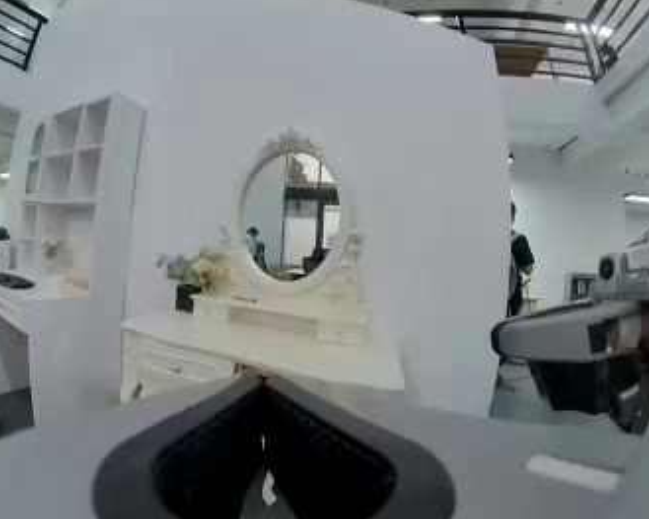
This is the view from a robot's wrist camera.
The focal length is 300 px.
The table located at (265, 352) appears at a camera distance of 38.0 inches.
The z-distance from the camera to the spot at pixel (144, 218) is 60.0 inches.
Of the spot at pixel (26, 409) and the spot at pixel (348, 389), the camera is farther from the spot at pixel (26, 409).
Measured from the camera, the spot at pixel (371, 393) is 31.8 inches away.
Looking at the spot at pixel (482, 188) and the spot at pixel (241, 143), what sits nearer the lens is the spot at pixel (482, 188).
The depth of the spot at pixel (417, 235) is 48.1 inches.
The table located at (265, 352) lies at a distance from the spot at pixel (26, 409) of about 64.8 inches.
